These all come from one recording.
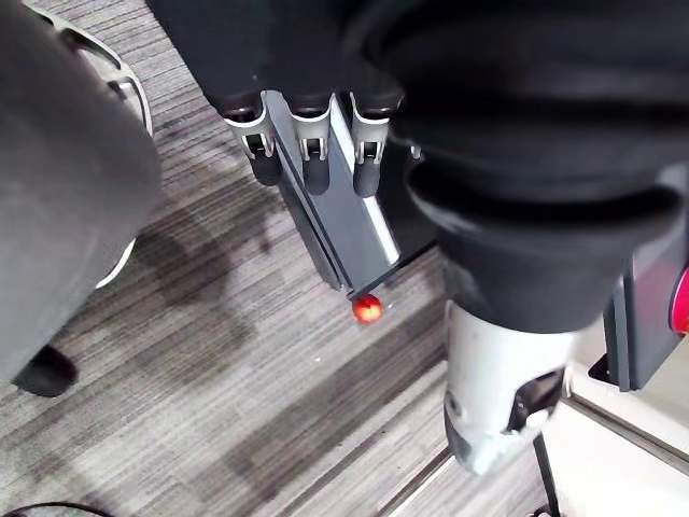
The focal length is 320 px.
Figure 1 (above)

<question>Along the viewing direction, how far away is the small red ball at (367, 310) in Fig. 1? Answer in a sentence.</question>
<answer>The small red ball at (367, 310) in Fig. 1 sits 661 millimetres from the camera.</answer>
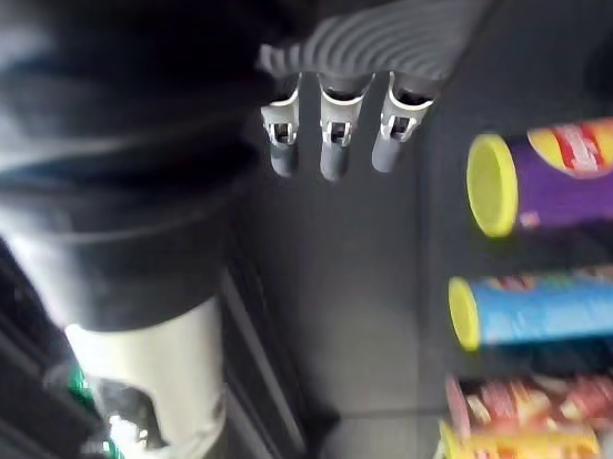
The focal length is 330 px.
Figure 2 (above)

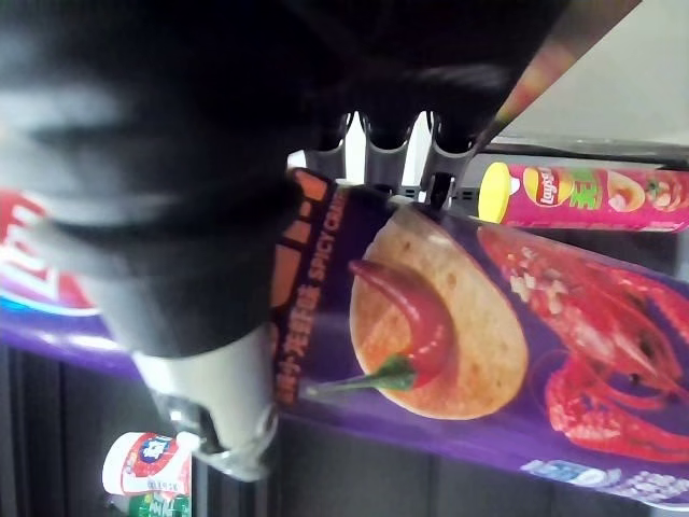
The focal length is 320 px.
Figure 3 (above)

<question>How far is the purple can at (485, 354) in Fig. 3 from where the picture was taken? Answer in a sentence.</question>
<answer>Along the camera's viewing axis, the purple can at (485, 354) in Fig. 3 is 88 millimetres out.</answer>
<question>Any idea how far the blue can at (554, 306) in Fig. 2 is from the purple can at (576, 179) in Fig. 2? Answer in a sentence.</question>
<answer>The vector from the blue can at (554, 306) in Fig. 2 to the purple can at (576, 179) in Fig. 2 has a length of 158 millimetres.</answer>
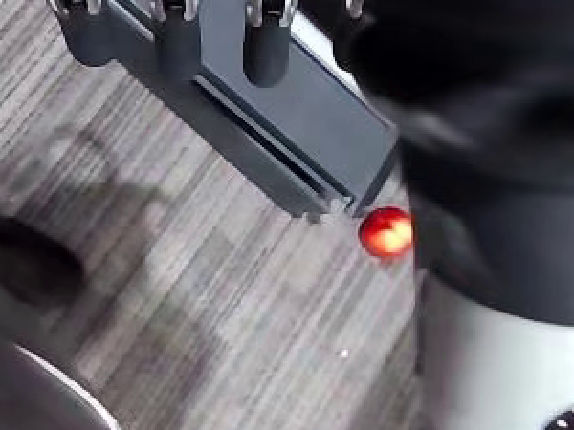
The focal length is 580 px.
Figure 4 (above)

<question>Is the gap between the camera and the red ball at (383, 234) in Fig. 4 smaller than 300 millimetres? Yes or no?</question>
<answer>no</answer>
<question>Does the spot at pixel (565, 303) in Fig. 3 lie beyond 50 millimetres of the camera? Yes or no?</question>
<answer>yes</answer>
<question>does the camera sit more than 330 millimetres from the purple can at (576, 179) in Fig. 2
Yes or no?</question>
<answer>no</answer>
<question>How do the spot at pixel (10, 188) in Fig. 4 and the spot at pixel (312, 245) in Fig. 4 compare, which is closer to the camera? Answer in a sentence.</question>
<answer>Of the spot at pixel (10, 188) in Fig. 4 and the spot at pixel (312, 245) in Fig. 4, the camera is closer to the spot at pixel (10, 188) in Fig. 4.</answer>
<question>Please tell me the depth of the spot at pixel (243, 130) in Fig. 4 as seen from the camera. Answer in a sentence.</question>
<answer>Seen from the camera, the spot at pixel (243, 130) in Fig. 4 lies at a depth of 518 millimetres.</answer>
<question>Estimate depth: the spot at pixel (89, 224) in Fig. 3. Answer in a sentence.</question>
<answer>The photo places the spot at pixel (89, 224) in Fig. 3 at a depth of 47 millimetres.</answer>
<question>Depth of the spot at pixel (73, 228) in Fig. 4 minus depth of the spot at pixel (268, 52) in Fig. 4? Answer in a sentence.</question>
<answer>The range offset of the spot at pixel (73, 228) in Fig. 4 beyond the spot at pixel (268, 52) in Fig. 4 is 380 millimetres.</answer>
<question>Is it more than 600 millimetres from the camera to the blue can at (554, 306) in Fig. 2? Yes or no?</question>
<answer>no</answer>
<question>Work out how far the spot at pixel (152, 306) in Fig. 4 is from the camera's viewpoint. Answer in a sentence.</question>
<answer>Measured from the camera, the spot at pixel (152, 306) in Fig. 4 is 595 millimetres away.</answer>
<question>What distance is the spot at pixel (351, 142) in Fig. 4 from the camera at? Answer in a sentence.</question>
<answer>From the lens, the spot at pixel (351, 142) in Fig. 4 is about 533 millimetres away.</answer>
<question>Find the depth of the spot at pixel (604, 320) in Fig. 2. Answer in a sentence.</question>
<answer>The spot at pixel (604, 320) in Fig. 2 sits 292 millimetres from the camera.</answer>
